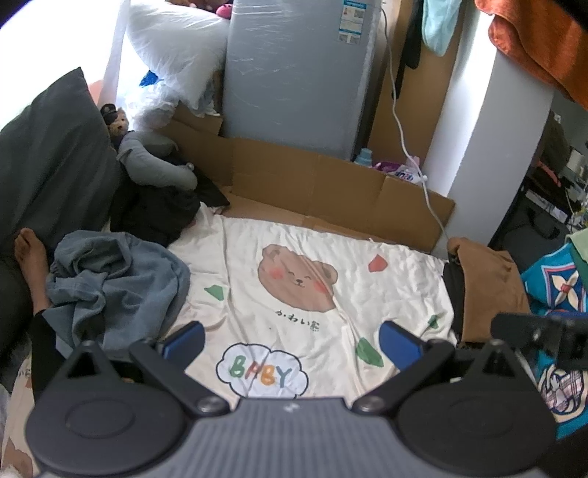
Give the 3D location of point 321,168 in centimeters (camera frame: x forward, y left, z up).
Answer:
(84.0, -9.9, 28.8)

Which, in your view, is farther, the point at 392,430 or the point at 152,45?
the point at 152,45

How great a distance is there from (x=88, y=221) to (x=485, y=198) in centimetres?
118.7

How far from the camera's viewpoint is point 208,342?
53.6cm

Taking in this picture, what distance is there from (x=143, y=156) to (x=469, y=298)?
3.173 ft

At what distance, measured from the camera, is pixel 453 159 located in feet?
2.354

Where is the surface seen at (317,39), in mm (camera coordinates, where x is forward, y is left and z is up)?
(616, -80, 649)

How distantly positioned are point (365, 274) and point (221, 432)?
73.5cm

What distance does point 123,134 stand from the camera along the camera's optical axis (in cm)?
69.7

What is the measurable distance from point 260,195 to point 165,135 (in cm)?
42.8

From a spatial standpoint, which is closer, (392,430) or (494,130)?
(392,430)

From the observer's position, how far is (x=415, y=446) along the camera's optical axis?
4.3cm

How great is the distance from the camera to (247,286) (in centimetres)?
65.9

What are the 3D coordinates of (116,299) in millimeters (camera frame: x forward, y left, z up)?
(485, 365, -85)

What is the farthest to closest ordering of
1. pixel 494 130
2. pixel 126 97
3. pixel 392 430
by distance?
pixel 126 97 → pixel 494 130 → pixel 392 430

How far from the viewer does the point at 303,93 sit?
741 millimetres

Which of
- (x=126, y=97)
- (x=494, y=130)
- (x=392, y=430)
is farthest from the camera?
(x=126, y=97)

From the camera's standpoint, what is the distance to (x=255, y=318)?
596mm

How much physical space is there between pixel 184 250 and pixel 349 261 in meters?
0.461

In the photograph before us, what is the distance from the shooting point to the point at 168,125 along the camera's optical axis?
2.714 feet

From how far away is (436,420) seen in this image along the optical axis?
0.049 meters

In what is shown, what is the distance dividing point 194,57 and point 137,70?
29.9 centimetres

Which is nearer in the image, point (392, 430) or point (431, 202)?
point (392, 430)
